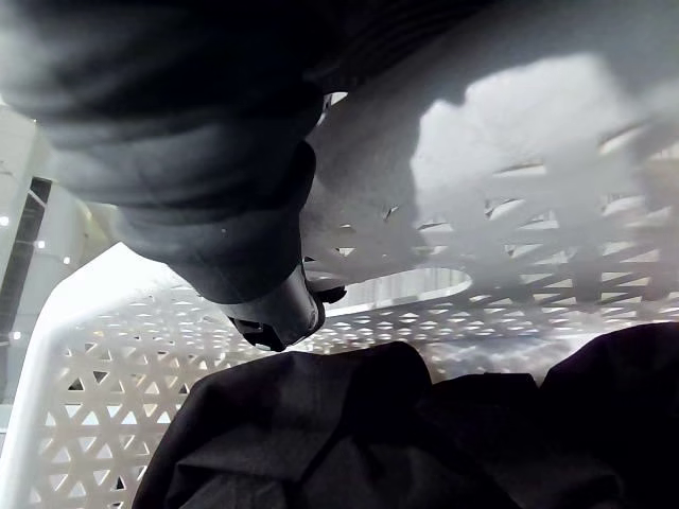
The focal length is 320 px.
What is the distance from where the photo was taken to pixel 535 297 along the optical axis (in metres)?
0.111

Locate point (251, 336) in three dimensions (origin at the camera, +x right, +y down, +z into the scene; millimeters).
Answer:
(-23, 20, 92)

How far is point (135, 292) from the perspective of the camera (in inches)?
4.43

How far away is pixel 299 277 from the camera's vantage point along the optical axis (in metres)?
0.076

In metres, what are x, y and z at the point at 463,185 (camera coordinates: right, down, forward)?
(0.026, -0.016, 0.063)

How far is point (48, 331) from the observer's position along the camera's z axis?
0.483 feet

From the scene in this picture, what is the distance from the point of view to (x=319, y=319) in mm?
110

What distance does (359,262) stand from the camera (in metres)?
0.092

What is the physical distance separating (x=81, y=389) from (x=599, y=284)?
0.228 m

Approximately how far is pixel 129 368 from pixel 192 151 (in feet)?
0.607

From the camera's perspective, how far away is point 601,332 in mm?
140

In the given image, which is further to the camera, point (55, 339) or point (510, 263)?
point (55, 339)

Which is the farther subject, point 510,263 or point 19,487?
point 19,487

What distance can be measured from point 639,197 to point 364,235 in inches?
2.21

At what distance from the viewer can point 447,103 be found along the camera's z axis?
0.161 feet

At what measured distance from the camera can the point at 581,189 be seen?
2.47 inches

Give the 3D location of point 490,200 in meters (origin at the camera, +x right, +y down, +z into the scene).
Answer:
(0.033, -0.014, 0.067)

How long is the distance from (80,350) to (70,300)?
3.9 cm

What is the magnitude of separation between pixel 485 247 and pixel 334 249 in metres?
0.039

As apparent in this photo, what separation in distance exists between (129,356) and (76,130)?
176 mm

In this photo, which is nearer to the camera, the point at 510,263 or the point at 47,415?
the point at 510,263

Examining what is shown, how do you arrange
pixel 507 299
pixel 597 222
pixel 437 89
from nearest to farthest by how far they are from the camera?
pixel 437 89 < pixel 597 222 < pixel 507 299

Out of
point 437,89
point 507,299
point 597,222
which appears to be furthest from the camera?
point 507,299
